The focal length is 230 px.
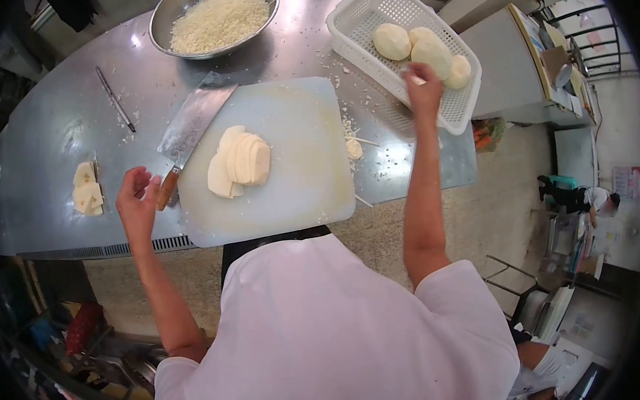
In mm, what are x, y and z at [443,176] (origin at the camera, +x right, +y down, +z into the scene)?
(376, -69, 615)

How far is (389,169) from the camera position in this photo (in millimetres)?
569

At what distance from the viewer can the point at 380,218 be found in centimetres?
160.8

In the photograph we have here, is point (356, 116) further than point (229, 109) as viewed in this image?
Yes

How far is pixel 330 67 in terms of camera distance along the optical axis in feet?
1.70

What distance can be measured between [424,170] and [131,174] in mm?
500

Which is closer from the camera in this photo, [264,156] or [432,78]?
[432,78]

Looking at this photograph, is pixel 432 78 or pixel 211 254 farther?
pixel 211 254

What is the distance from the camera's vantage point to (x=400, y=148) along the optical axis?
1.896ft

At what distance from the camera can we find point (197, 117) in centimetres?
42.1

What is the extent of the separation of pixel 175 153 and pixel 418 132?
1.612ft

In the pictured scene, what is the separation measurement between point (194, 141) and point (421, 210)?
47.0 cm

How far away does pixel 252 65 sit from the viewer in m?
0.47

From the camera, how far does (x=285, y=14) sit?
1.538 feet

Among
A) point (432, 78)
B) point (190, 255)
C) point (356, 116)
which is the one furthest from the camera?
point (190, 255)

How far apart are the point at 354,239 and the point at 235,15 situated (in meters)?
1.49

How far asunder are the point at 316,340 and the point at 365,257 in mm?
1526

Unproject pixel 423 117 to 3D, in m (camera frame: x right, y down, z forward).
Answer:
(0.178, -0.141, 0.343)

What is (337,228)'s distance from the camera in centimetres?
148.6

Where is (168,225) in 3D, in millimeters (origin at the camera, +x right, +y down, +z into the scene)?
(-364, 62, 458)

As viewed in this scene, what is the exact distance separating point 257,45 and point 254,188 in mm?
370

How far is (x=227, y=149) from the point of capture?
0.42m

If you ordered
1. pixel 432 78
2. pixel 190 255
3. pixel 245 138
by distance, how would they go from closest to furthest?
pixel 432 78 → pixel 245 138 → pixel 190 255
